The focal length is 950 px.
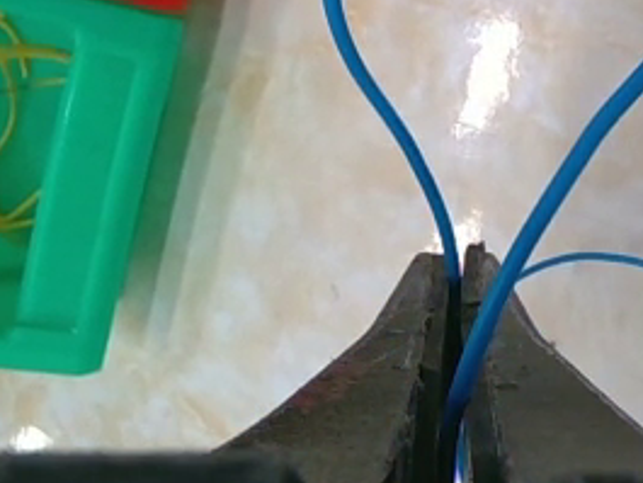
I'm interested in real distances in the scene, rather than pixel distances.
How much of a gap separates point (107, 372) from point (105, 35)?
13.4 cm

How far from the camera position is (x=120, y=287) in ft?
1.060

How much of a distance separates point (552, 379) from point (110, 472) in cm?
6.5

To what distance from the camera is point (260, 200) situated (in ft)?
1.027

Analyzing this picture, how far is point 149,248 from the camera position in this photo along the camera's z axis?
0.348 meters

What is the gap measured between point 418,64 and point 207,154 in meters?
0.089

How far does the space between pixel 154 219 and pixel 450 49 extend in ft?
0.435

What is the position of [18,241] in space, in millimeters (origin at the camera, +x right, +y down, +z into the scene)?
(-111, -1, 379)

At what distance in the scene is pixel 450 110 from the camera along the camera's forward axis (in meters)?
0.264

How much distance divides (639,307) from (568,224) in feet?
0.092

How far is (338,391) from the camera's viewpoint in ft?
0.307

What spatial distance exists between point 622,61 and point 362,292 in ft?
0.345

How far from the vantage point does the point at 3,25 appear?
1.245ft

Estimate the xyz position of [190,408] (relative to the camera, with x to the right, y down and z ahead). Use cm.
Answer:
(-4.3, 5.6, 34.1)

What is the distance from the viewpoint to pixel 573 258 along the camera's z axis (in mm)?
243

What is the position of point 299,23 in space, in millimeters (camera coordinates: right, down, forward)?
(-7, -68, 297)

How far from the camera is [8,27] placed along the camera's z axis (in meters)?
0.379

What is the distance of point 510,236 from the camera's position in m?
0.255
